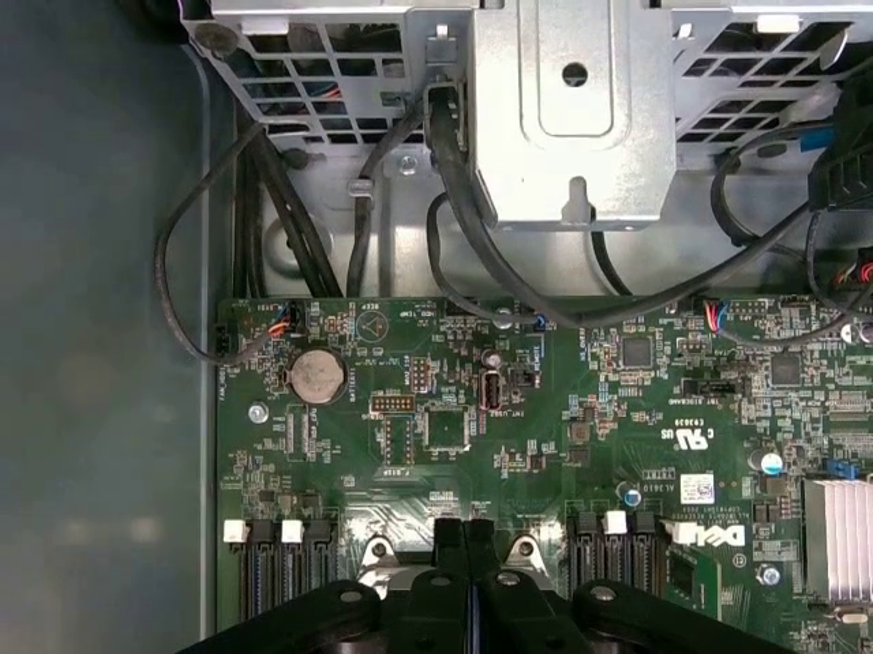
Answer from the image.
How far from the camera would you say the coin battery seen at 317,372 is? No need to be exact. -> about 20 centimeters
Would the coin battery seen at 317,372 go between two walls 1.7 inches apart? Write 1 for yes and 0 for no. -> 1
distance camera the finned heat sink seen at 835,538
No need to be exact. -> about 20 centimeters
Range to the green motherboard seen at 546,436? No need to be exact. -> about 21 centimeters
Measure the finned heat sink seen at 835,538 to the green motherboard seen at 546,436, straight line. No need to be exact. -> about 11 centimeters
